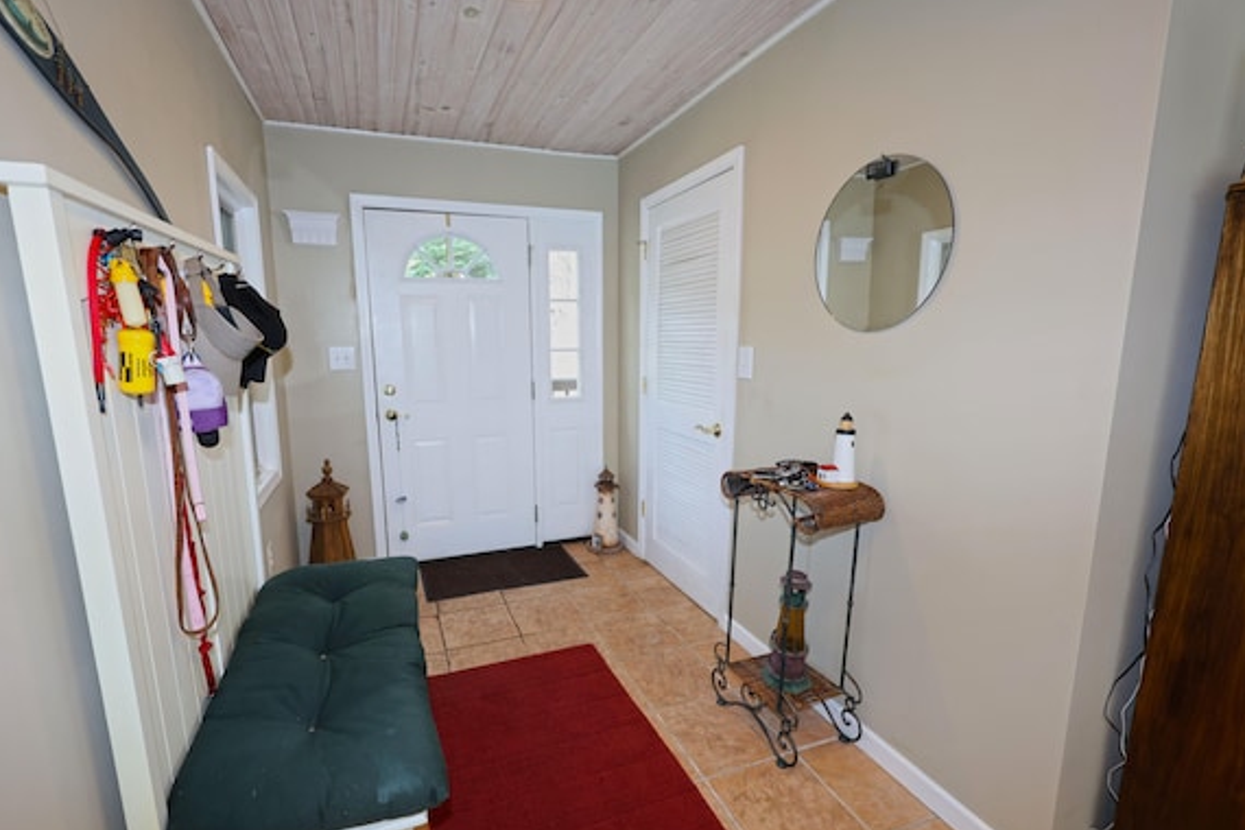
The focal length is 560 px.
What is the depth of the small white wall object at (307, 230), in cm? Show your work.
Opposite edges: (287, 226), (338, 229)
True span ≈ 27.0 cm
Span in the image = √((338 − 287)² + (229 − 226)²) = 51 px
Distance from the camera = focal length × true span ÷ span in the image = 560 × 27.0 ÷ 51 = 296.5 cm
